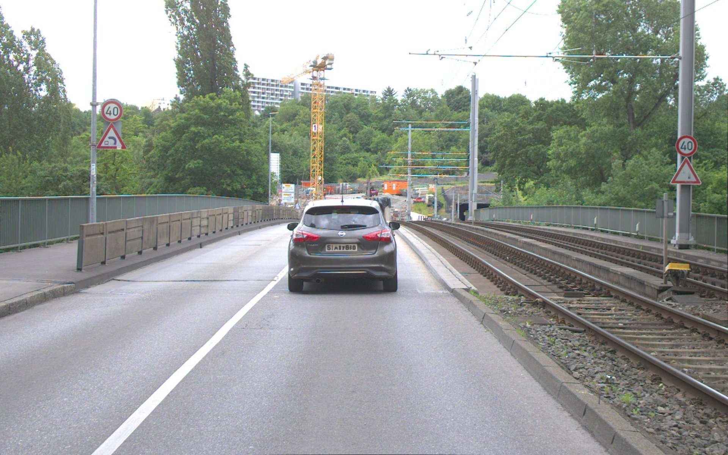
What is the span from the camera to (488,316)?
53.8ft

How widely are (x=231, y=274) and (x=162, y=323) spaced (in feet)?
28.9

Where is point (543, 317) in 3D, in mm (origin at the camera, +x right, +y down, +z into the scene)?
(2417, 1251, 17271)

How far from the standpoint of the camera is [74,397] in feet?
33.3

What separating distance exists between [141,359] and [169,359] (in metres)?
0.26

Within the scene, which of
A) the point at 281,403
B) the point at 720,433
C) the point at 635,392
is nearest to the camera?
the point at 720,433

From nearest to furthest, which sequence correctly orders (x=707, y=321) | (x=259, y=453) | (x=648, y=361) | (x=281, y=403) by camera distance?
1. (x=259, y=453)
2. (x=281, y=403)
3. (x=648, y=361)
4. (x=707, y=321)

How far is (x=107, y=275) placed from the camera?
22.5 m

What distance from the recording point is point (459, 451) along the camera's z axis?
8051 mm

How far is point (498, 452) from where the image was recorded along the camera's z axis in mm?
8017

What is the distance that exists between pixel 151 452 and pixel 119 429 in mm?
895

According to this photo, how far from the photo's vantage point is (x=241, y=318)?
1621 cm

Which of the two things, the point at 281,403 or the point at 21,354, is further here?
the point at 21,354

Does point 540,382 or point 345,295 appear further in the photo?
point 345,295

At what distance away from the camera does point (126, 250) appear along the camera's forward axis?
26096mm

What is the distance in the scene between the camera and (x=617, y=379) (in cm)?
1118

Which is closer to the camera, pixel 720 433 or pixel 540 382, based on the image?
pixel 720 433

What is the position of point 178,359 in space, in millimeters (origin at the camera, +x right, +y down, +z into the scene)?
(-1744, 1290, 12356)

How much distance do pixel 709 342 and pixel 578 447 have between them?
738cm

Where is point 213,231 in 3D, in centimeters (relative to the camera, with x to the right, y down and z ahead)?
(-462, 25, 4061)

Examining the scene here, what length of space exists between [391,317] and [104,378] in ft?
20.2

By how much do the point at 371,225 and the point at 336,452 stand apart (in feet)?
39.6

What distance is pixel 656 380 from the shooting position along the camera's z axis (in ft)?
38.2
